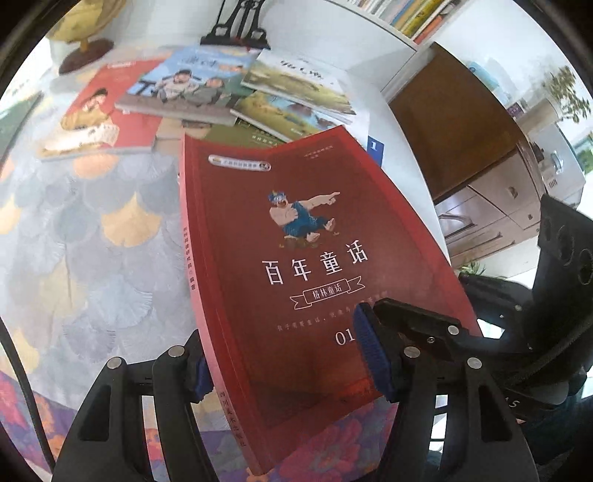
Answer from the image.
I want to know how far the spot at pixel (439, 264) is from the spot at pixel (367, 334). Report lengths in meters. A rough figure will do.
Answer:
approx. 0.08 meters
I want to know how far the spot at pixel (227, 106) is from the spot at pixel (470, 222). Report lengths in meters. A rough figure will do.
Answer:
approx. 0.68 meters
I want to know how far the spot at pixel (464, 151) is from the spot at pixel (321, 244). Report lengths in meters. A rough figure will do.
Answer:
approx. 0.42 meters
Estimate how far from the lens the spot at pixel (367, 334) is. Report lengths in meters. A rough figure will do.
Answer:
approx. 0.09 meters
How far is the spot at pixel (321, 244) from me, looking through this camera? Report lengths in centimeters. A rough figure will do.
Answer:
approx. 15 centimeters
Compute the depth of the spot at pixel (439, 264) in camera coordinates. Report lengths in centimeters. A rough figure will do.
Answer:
approx. 13 centimeters
